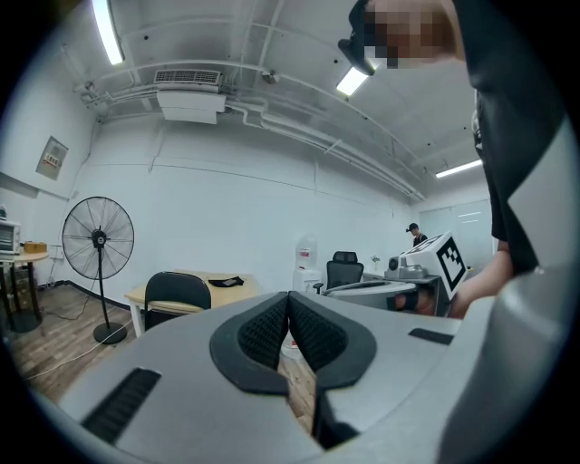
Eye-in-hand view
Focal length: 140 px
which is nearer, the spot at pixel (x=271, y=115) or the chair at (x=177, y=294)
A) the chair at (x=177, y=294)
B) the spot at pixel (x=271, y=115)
A) the chair at (x=177, y=294)
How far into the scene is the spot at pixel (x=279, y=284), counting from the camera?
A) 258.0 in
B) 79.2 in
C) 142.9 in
B) 79.2 in
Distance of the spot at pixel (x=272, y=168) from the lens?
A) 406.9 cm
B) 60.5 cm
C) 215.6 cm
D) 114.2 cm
C) 215.6 cm
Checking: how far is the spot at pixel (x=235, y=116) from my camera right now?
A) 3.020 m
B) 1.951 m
B) 1.951 m
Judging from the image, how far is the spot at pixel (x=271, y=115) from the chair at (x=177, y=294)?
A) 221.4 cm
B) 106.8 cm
A) 221.4 cm
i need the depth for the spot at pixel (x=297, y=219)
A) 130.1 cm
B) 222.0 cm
B) 222.0 cm
